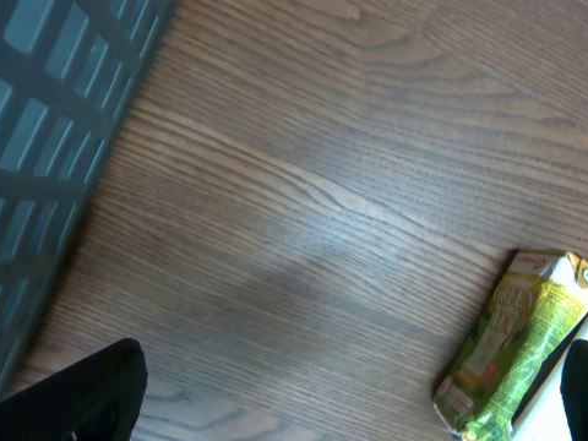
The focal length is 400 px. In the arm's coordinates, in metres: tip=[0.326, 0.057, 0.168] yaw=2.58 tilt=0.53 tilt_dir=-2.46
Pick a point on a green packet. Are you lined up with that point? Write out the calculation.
Green packet: at (550, 287)
Going straight down, the gripper lands at: (297, 282)
Error right in the image ≈ 0.151 m
Error up in the image ≈ 0.000 m
Image right, in the arm's axes = (cos(yaw), sin(yaw)) = (cos(2.58), sin(2.58)) = (-0.846, 0.533)
Image up, in the arm's axes = (-sin(yaw), cos(yaw)) = (-0.533, -0.846)
Move = error right * image right + error up * image up = 0.151 * (-0.846, 0.533) + 0.000 * (-0.533, -0.846) = (-0.128, 0.080) m
New position = tip + move = (0.326, 0.057) + (-0.128, 0.080) = (0.198, 0.137) m
Distance to move = sqrt((-0.128)^2 + 0.080^2) = 0.151 m
Lined up (within 0.02 m)? 0.151 >= 0.02, so no
